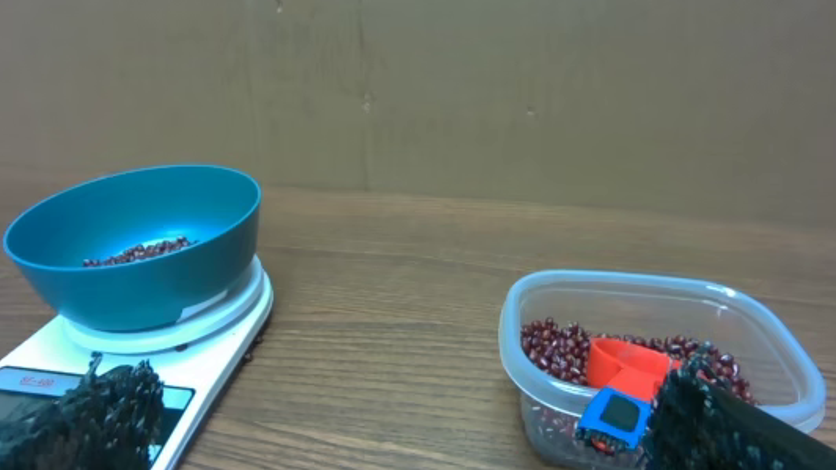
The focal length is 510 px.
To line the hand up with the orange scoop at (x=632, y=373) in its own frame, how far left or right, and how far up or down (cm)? right 11.3 cm / down 11.5 cm
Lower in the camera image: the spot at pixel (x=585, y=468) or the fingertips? the spot at pixel (x=585, y=468)
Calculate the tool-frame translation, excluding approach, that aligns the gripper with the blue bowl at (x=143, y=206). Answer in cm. left 23.2 cm / down 11.0 cm
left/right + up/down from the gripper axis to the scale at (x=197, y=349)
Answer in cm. left 14.8 cm / down 16.3 cm
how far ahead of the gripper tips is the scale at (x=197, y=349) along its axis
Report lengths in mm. 204 mm
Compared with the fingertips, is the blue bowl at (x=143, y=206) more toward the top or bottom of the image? top
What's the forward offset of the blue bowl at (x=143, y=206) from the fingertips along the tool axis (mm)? 324 mm
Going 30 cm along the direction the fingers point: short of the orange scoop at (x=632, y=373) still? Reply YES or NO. NO
